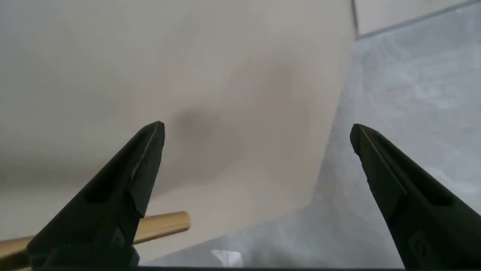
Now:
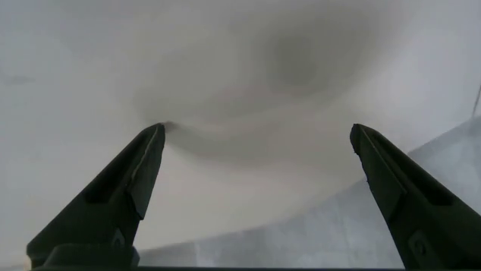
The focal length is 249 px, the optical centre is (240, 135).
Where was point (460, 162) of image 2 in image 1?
[354, 80]
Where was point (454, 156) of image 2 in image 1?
[351, 76]
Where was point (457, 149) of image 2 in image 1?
[353, 71]
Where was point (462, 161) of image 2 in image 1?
[355, 79]
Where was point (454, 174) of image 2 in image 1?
[349, 89]
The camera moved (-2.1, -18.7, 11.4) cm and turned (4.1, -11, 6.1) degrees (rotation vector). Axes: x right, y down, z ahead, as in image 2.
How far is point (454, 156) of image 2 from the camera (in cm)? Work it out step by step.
Match in image 1: (351, 76)
Lens distortion: small
With the camera's turn undone = (351, 76) rotated by (-4.1, 11, -6.1) degrees = (405, 74)
Shift in y = 74 − 156 = -82 px
Pixels from centre = 74 − 135 = -61 px
Depth = (focal length × move down − pixels from centre × move ahead) / shift = (249 × (-18.7) − (-61) × 11.4) / (-82) = (-4656.3 − (-695.4)) / (-82) = -3960.9 / (-82) = 48.3 cm
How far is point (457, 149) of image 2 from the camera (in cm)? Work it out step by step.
Match in image 1: (353, 71)
Lens distortion: small
With the camera's turn undone = (353, 71) rotated by (-4.1, 11, -6.1) degrees = (406, 68)
Shift in y = 68 − 149 = -81 px
Pixels from centre = 68 − 135 = -67 px
Depth = (focal length × move down − pixels from centre × move ahead) / shift = (249 × (-18.7) − (-67) × 11.4) / (-81) = (-4656.3 − (-763.8)) / (-81) = -3892.5 / (-81) = 48.1 cm
